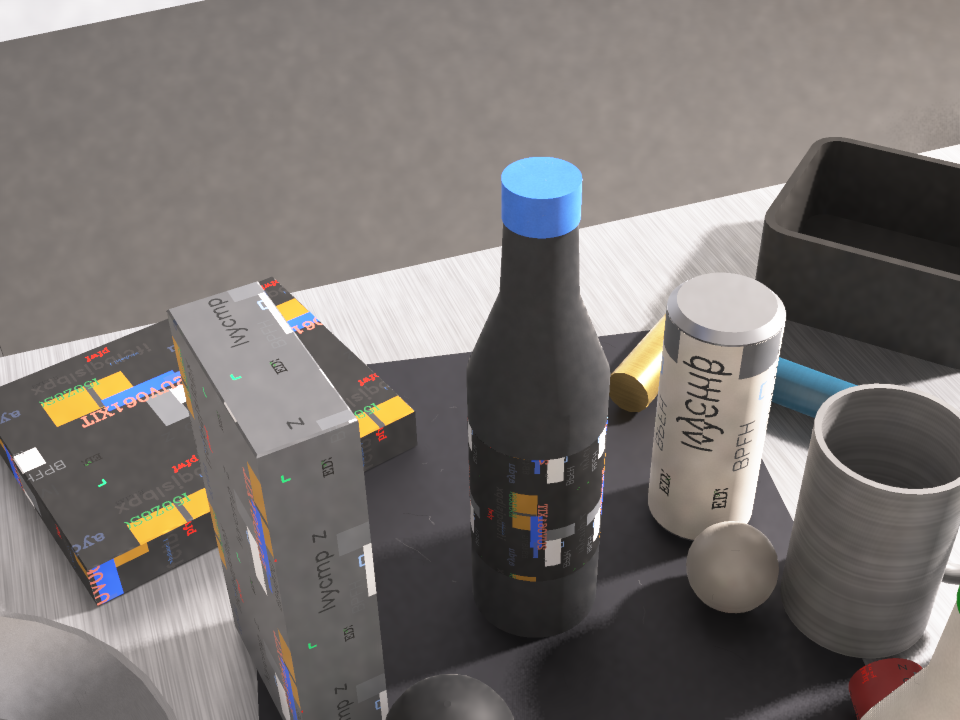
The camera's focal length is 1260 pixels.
Which has more distance from the camera: pixel (876,570) or pixel (96,253)? pixel (96,253)
The bottle at (537,416) from the ball at (732,567), distance (centimetres)? Just the number. 13.6
Would you say the can at (713,401) or the box at (284,505) is farther from the camera? can
What distance separates the bottle at (537,416) from the camera (centimetres)? Just the number. 50.0
Is the ball at (732,567) less than 83 cm out from the lens? (yes/no) yes
In terms of distance to the camera, which is greater: pixel (822,539) or pixel (147,454)? pixel (147,454)
I'd like the distance from the camera to pixel (267,326). In centimetres, please. Just the number. 46.6
